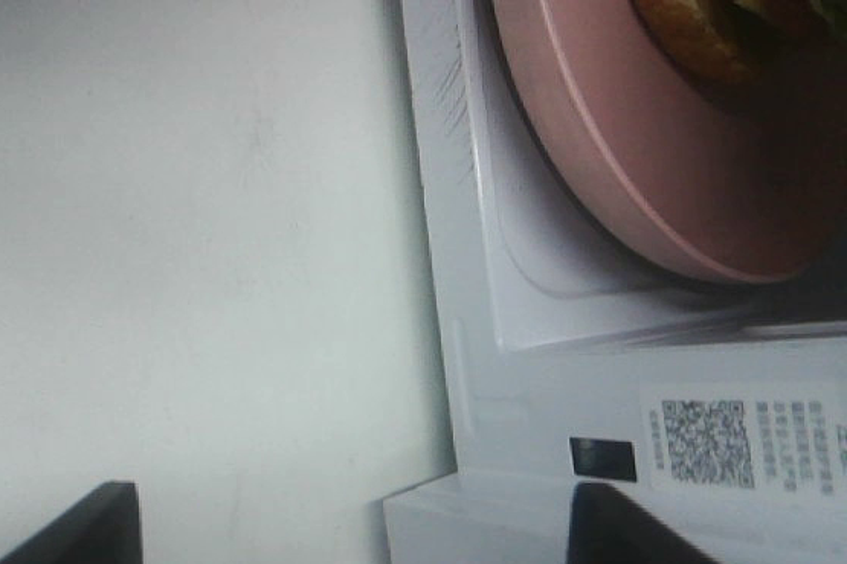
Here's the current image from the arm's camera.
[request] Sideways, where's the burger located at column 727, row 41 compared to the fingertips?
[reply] right: 13.9 cm
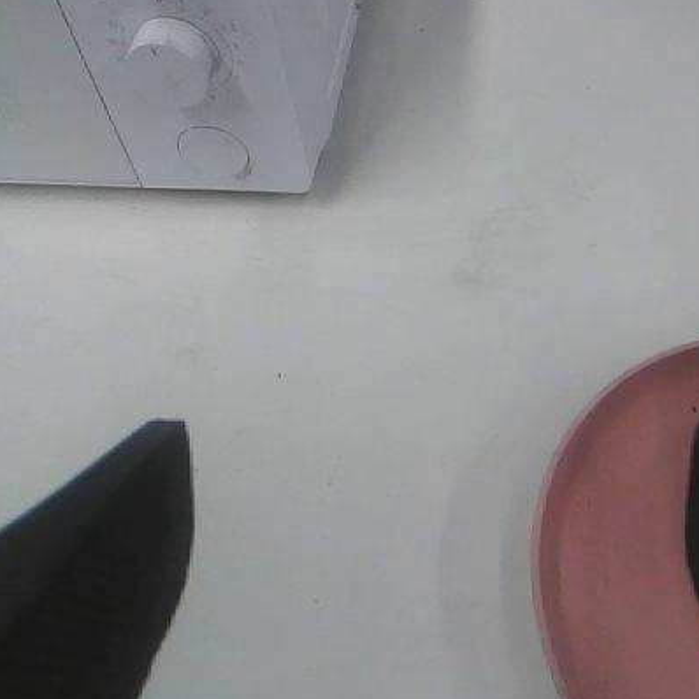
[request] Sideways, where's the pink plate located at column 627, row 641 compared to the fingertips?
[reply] right: 7.1 cm
